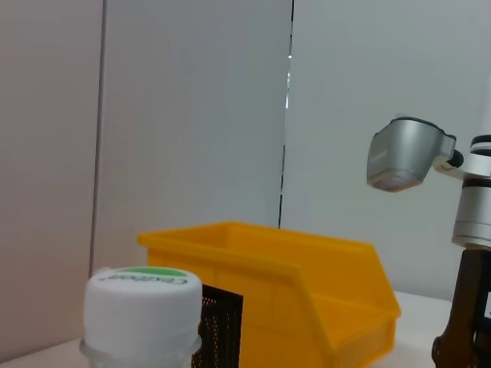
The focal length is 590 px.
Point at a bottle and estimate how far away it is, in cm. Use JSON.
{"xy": [141, 341], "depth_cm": 15.4}
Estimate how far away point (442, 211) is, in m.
0.897
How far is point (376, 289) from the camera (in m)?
0.583
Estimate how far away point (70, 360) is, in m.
0.566
